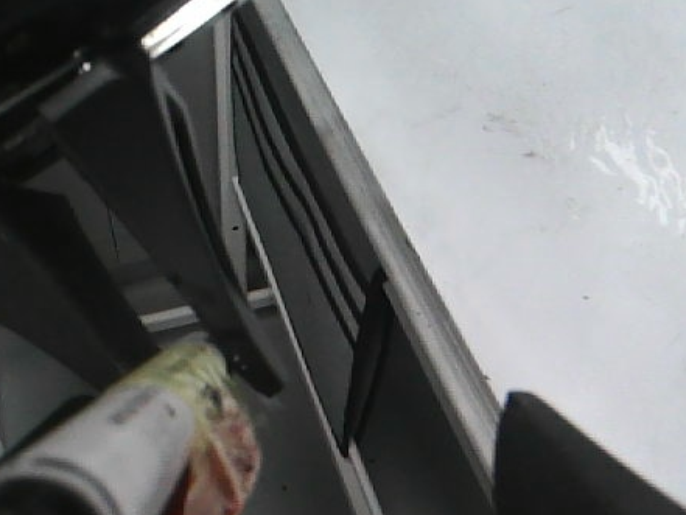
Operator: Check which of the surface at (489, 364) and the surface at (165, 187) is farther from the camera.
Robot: It's the surface at (489, 364).
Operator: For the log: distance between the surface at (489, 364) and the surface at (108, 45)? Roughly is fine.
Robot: My estimate is 24 cm.
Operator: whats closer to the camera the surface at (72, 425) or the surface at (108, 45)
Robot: The surface at (72, 425), I think.
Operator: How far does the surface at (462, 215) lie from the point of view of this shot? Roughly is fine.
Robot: Roughly 37 cm.
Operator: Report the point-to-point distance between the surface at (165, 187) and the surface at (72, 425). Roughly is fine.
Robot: I'd say 6 cm.
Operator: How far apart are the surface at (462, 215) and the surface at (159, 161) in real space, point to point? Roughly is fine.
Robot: Estimated: 25 cm.
